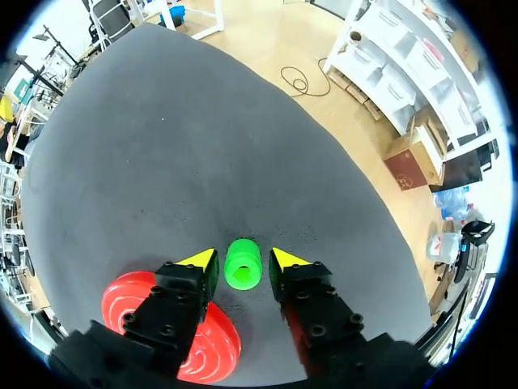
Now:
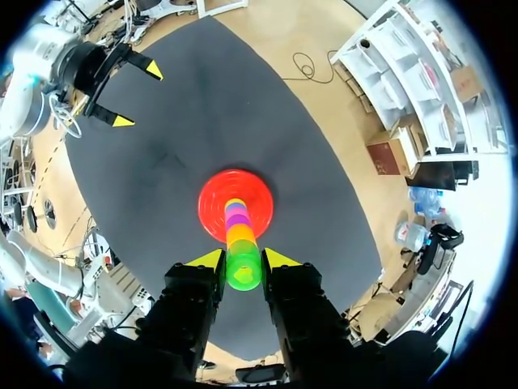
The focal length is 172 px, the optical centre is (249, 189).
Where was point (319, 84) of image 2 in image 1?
[316, 98]
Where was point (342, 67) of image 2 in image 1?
[338, 74]
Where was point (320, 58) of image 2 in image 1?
[311, 69]
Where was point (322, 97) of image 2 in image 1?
[323, 112]
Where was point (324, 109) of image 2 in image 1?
[329, 126]
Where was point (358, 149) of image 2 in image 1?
[376, 165]
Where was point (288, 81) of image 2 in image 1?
hidden
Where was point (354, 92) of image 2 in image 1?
[358, 100]
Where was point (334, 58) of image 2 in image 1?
[327, 65]
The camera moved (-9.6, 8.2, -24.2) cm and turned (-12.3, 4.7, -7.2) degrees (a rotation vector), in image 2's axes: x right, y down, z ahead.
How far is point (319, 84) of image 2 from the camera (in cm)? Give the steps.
In image 1: (316, 98)
Lens distortion: too large to triangulate
Depth ≈ 112.5 cm
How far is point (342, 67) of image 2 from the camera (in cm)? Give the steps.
In image 1: (338, 74)
Lens distortion: too large to triangulate
Depth ≈ 109.4 cm
